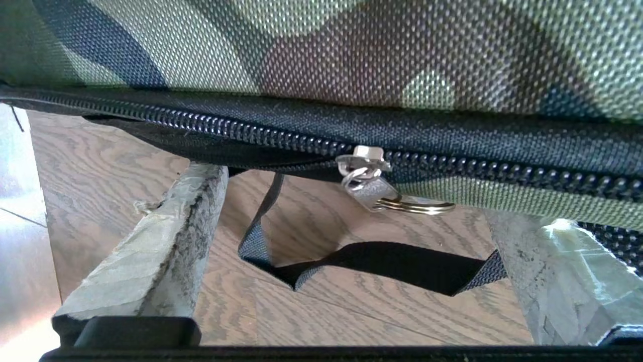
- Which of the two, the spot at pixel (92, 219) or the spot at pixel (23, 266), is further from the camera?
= spot at pixel (23, 266)
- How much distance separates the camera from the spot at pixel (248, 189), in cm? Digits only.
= 29.7
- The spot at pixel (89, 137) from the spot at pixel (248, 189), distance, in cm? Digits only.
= 27.3
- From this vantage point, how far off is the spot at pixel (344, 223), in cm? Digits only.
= 25.4
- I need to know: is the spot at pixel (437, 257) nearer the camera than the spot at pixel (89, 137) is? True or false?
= true
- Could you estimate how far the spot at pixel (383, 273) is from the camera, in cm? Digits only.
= 23.4
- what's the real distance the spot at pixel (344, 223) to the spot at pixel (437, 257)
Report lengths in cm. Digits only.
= 7.3
